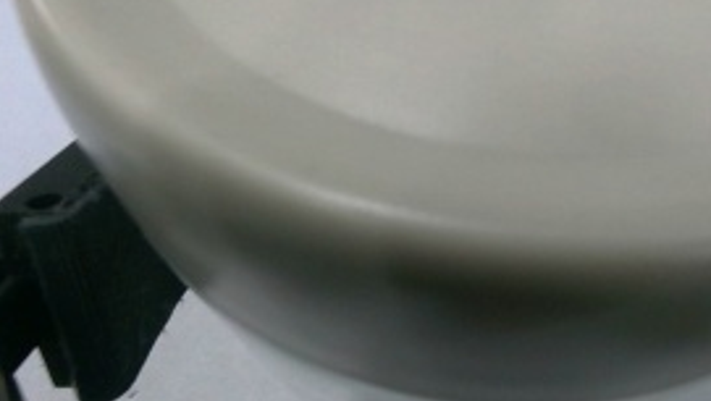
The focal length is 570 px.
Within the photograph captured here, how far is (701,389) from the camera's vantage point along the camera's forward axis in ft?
0.535

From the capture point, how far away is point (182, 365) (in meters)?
0.182

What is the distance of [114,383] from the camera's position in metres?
0.083

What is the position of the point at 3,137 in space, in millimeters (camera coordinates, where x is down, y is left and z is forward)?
(-24, 129, 228)

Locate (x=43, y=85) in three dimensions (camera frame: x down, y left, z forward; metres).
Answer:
(-0.046, 0.122, 0.239)

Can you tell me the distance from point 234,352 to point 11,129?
126 mm

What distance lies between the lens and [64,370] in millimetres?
81

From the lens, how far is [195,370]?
181 millimetres

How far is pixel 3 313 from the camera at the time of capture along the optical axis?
0.074 metres

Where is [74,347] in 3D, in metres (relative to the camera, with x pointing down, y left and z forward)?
(0.018, 0.035, 0.078)

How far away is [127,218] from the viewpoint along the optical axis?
81mm

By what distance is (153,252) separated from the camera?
86 millimetres

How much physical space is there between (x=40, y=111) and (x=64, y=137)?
18 millimetres

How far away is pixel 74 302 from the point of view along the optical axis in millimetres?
75
